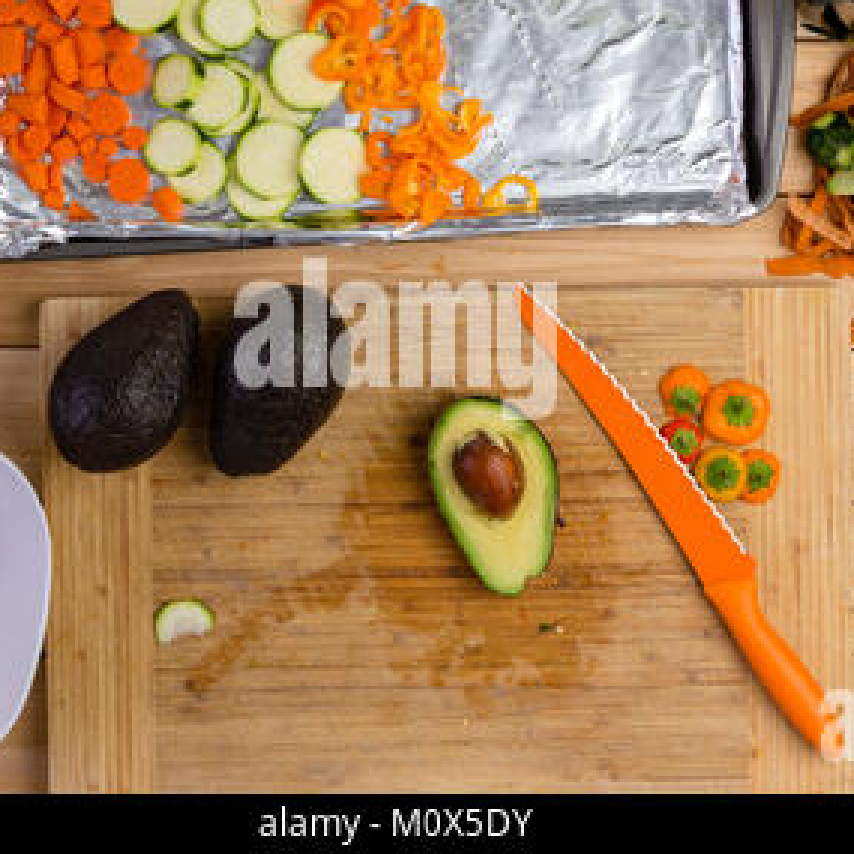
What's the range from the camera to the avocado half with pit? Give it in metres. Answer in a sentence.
The depth is 0.794 m.

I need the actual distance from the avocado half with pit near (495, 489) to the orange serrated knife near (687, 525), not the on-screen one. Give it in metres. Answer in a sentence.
That's roughly 0.119 m.

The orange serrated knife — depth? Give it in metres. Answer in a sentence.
I'd estimate 0.831 m.

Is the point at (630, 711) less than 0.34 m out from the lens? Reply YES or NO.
NO

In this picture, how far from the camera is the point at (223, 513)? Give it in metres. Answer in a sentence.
It's about 0.839 m away.

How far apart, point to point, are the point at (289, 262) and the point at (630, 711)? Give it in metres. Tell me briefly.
roughly 0.324 m

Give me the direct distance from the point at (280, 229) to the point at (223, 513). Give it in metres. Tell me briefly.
Around 0.166 m.

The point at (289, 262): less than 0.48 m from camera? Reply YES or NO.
NO

